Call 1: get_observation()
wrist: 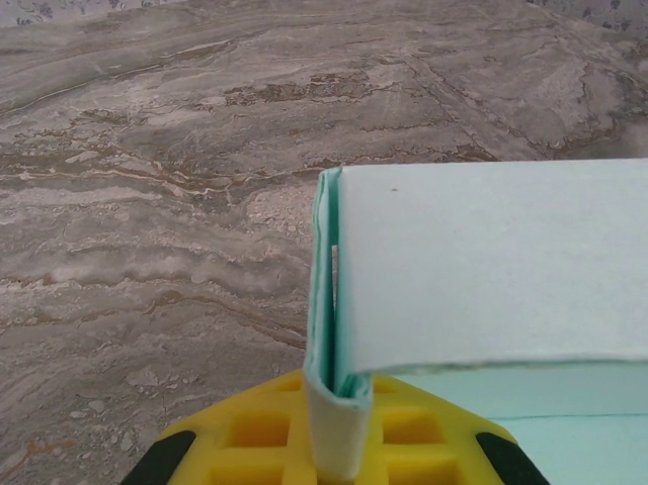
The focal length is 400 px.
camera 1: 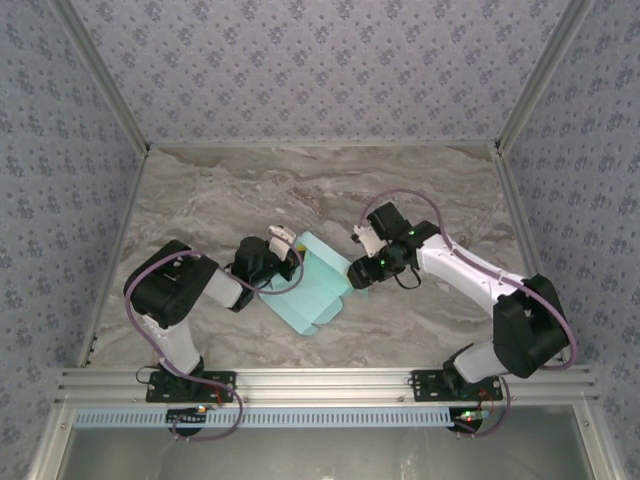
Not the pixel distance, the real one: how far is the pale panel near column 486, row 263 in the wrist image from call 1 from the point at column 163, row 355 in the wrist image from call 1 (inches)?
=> 5.2
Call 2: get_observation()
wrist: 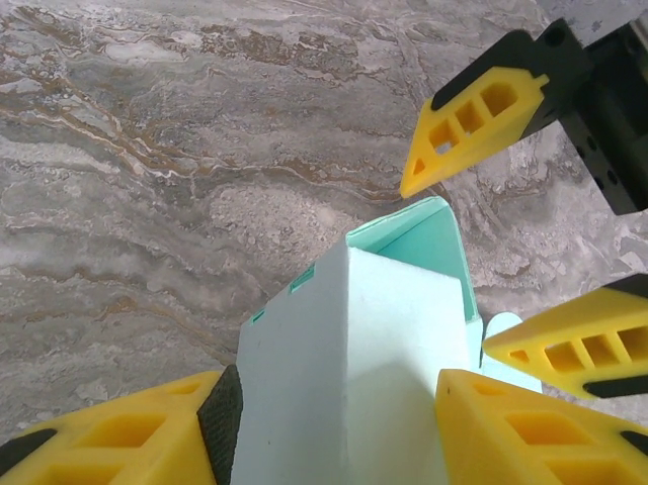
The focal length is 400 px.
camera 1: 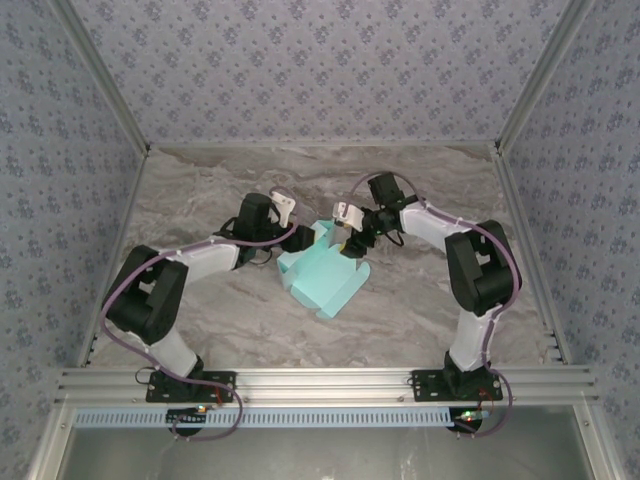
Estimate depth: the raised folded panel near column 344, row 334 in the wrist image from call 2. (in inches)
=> 3.6
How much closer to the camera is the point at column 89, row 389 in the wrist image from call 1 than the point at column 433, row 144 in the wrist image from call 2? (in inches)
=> 0.9
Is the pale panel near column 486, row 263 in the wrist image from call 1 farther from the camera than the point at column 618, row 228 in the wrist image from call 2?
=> no
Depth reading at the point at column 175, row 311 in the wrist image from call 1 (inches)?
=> 6.2
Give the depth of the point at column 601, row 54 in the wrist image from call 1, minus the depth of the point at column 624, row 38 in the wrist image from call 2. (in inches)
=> 11.4
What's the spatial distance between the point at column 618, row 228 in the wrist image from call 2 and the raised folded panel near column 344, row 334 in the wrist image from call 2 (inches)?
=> 15.4
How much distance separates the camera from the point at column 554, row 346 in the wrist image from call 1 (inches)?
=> 1.6
